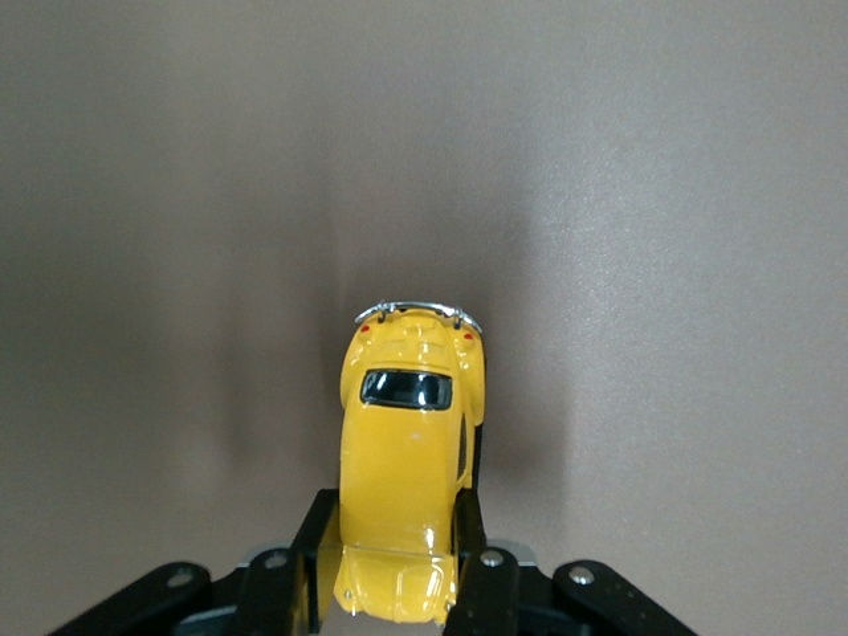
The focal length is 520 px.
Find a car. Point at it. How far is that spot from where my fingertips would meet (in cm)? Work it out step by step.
Where the fingertips would meet: pixel (395, 517), depth ~ 16.4 cm
Car: pixel (414, 371), depth ~ 14.6 cm
Ahead = object depth - fingertip depth = 14.6 - 16.4 = -1.8 cm
Right of the fingertips ~ 0.6 cm
Down from the fingertips ~ -4.9 cm
Total distance = sqrt(ahead**2 + right**2 + down**2) = sqrt((-1.8)**2 + 0.6**2 + (-4.9)**2) = 5.3 cm
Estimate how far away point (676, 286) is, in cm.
16.1
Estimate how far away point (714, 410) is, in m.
0.165
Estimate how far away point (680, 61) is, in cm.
15.2
